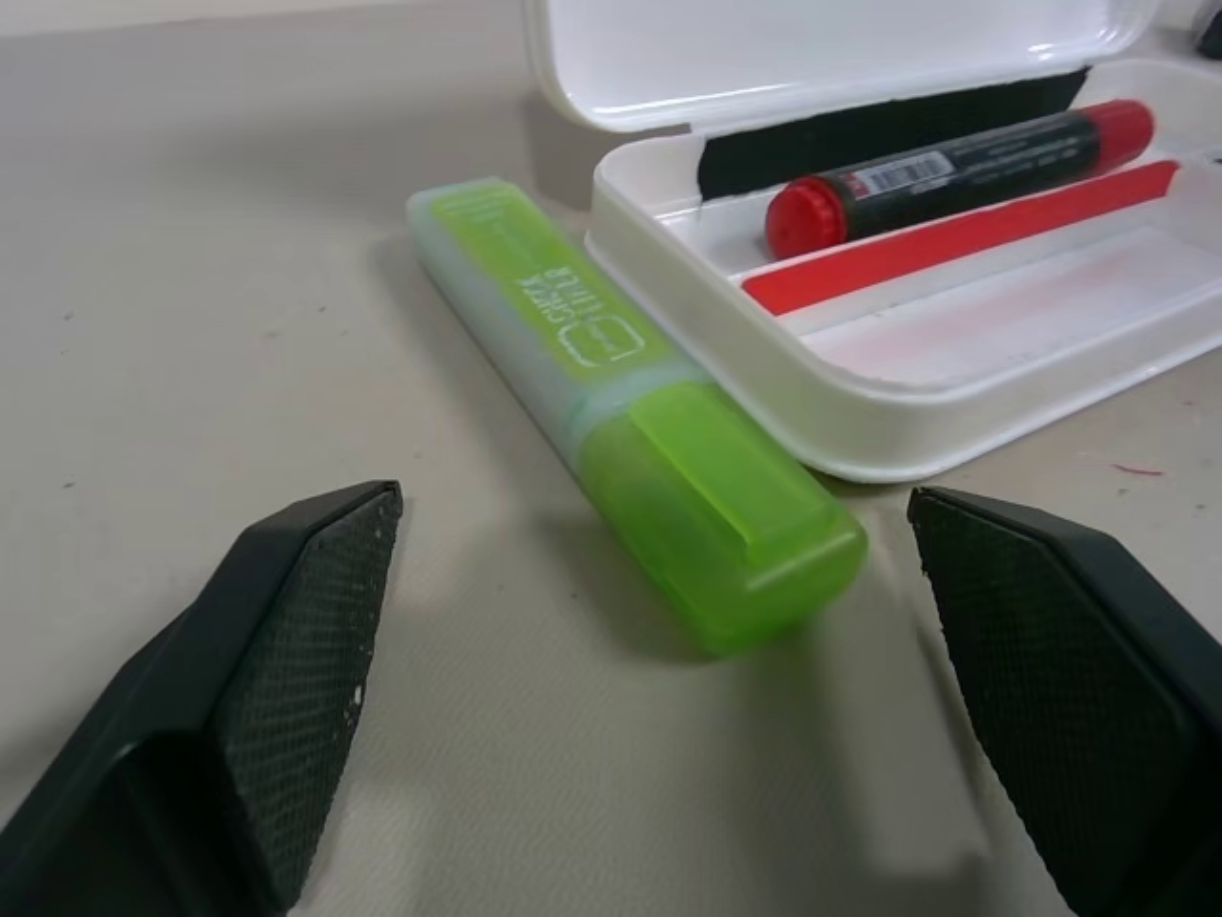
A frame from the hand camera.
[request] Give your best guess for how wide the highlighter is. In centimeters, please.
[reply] 2.5
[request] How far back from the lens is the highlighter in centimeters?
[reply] 10.6
